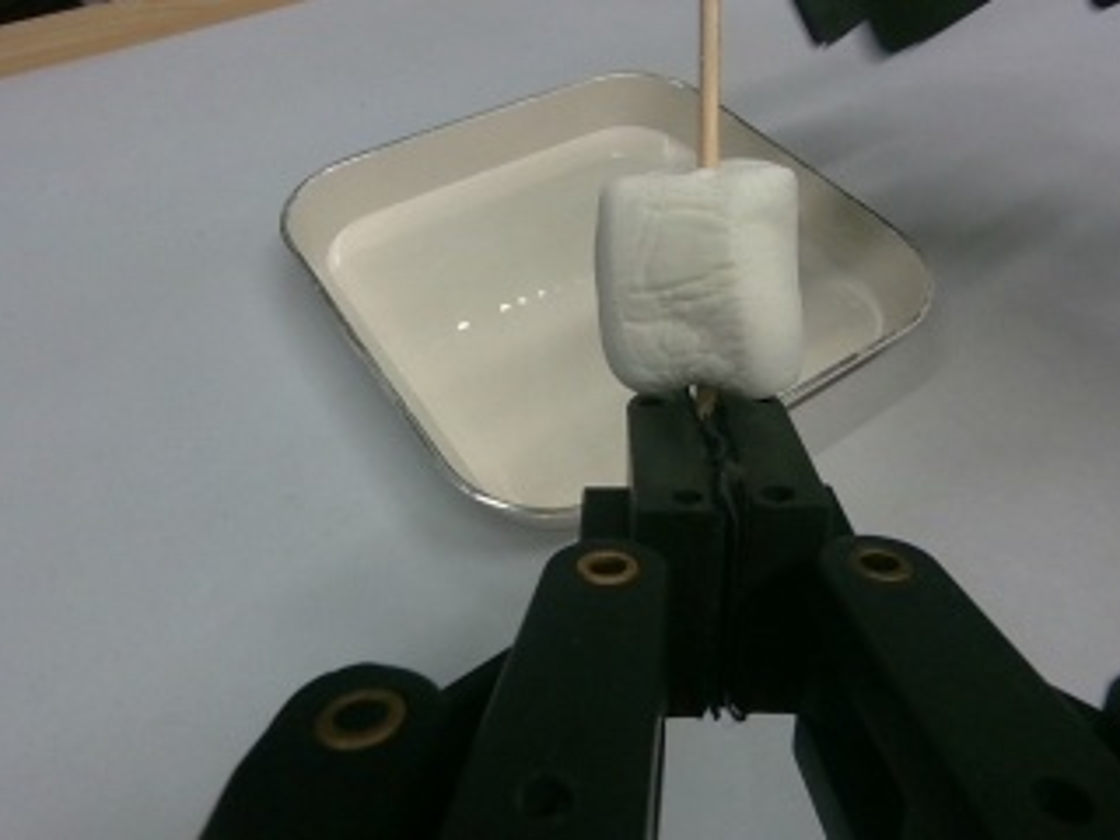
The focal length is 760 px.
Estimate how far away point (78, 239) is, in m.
0.240
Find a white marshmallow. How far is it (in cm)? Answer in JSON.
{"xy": [694, 229], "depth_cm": 9.2}
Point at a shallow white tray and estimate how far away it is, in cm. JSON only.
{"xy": [439, 229], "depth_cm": 24.6}
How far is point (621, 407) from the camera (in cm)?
20.4
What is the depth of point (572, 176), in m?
0.265
